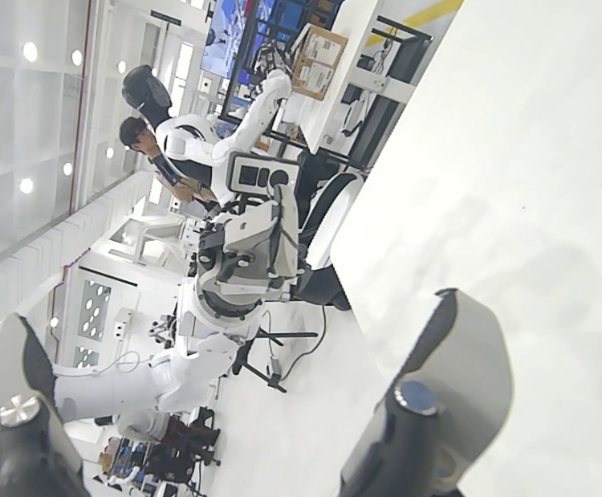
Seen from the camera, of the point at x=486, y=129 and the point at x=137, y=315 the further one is the point at x=137, y=315.
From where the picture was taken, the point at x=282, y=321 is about 344 centimeters away.
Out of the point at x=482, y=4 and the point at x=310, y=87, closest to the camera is the point at x=482, y=4.
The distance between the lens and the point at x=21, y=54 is 374 centimeters.
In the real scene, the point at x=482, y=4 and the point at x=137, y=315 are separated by 561 centimeters, point to point.
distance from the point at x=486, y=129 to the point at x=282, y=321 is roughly 316 centimeters
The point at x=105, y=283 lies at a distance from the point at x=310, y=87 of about 476 centimeters.
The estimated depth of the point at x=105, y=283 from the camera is 516 centimeters.
